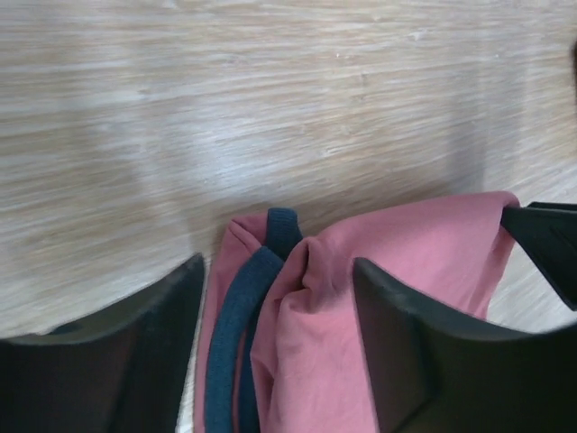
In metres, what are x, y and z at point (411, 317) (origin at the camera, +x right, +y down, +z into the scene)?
(0.029, 0.023, 0.083)

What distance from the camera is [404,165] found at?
25.5 centimetres

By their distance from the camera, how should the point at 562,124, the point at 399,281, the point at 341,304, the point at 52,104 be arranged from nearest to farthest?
the point at 399,281, the point at 52,104, the point at 341,304, the point at 562,124

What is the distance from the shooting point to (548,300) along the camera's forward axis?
0.486 meters

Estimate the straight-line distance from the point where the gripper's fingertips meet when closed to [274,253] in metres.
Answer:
0.022

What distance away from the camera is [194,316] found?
0.419ft

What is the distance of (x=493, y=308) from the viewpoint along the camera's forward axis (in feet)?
1.288

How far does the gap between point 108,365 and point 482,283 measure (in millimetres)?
286

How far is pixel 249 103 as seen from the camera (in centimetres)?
17.9

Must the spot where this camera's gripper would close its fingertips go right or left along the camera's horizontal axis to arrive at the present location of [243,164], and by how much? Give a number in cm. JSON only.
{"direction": "left", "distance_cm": 2.0}

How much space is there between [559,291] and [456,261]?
0.078 m

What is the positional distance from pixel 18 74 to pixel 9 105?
0.46 inches

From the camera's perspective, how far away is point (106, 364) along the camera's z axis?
0.212ft

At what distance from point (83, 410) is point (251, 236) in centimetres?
12.1

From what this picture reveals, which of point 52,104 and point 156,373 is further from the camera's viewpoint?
point 52,104

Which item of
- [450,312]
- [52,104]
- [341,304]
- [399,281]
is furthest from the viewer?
[341,304]

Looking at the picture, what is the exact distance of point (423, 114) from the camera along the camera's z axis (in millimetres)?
254

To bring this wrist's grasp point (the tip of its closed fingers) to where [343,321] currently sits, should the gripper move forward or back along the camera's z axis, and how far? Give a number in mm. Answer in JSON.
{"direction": "forward", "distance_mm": 20}

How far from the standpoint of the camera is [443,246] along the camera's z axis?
8.26 inches

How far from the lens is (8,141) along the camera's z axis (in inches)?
5.11

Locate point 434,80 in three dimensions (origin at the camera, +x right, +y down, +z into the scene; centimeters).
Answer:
(10.4, -9.9, 25.2)

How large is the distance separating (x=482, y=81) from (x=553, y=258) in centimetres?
14.8

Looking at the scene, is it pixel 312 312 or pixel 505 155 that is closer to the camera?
pixel 312 312

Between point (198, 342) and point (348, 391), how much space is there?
8.4cm

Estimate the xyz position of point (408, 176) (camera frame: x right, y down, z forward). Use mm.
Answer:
(88, -31, 260)

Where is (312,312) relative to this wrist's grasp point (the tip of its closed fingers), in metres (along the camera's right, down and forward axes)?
(0.013, 0.023, 0.007)

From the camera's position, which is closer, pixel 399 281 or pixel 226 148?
pixel 399 281
